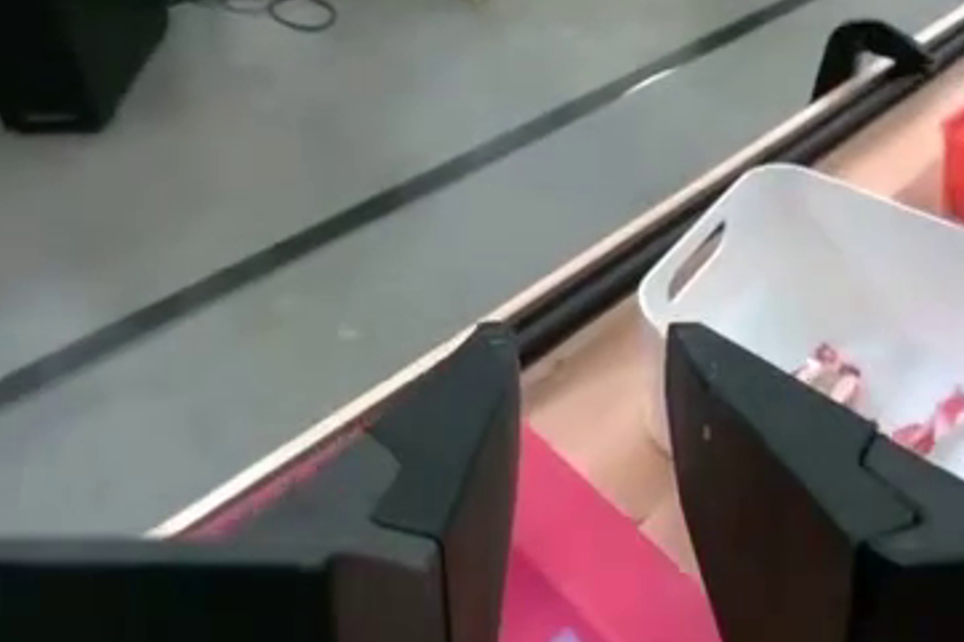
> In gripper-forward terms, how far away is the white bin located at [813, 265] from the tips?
0.308 m more.
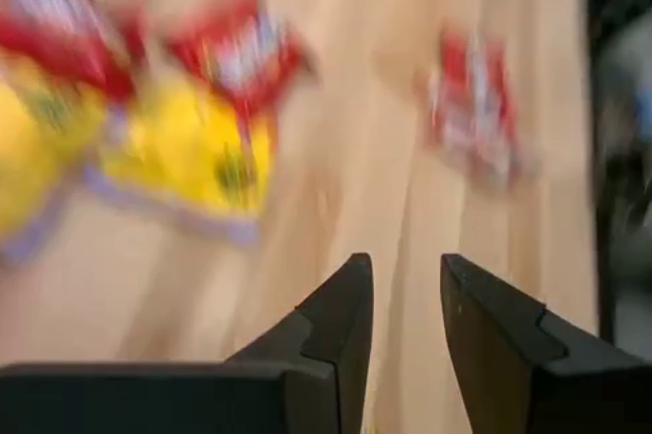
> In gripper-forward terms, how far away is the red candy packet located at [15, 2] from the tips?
0.119 m more.
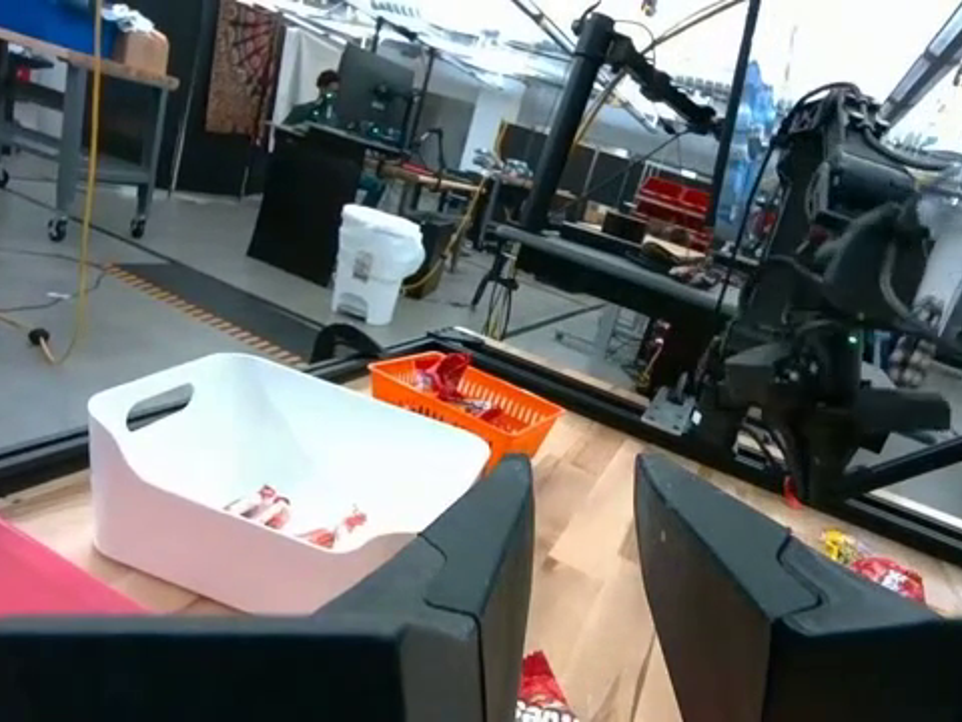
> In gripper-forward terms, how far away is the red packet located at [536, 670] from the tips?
0.162 m more.
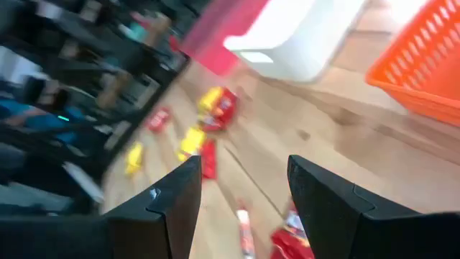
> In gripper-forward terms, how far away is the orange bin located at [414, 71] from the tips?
0.098 m more.
